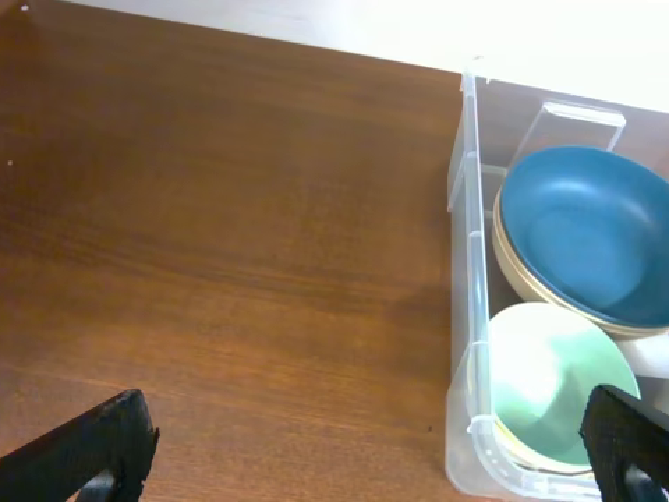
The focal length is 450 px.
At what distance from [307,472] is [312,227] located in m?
0.23

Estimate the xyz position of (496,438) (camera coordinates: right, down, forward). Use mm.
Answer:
(84, 97, 227)

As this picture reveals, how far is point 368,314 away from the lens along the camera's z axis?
16.12 inches

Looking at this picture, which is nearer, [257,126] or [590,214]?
[590,214]

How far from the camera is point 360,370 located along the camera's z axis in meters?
0.38

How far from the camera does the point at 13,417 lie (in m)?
0.34

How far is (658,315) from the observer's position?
363 millimetres

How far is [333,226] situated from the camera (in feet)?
1.53

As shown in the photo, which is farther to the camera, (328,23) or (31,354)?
(328,23)

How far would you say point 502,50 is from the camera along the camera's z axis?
2.034 feet

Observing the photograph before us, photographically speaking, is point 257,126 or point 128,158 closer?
point 128,158

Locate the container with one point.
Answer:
[463,209]

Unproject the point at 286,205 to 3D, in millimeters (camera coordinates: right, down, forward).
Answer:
(-49, -47, 480)

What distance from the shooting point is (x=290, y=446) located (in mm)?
340

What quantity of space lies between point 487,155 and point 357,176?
152 mm

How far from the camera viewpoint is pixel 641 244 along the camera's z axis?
0.42m

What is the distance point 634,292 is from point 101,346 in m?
0.47

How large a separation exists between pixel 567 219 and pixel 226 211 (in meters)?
0.35
